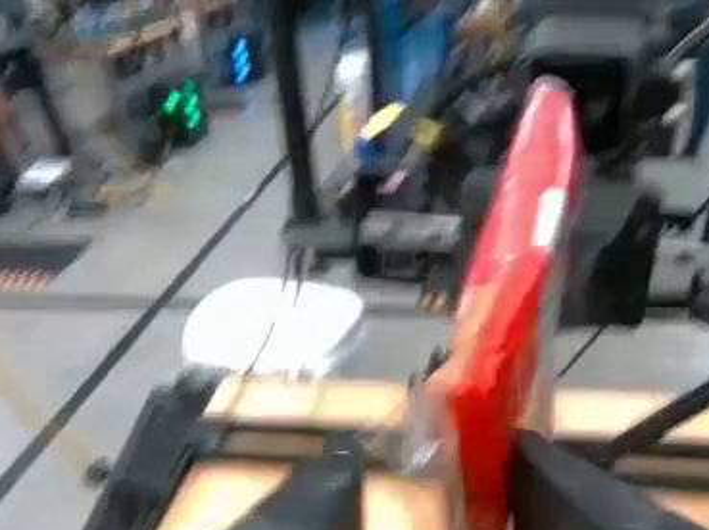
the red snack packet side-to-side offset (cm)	0.6 to the right
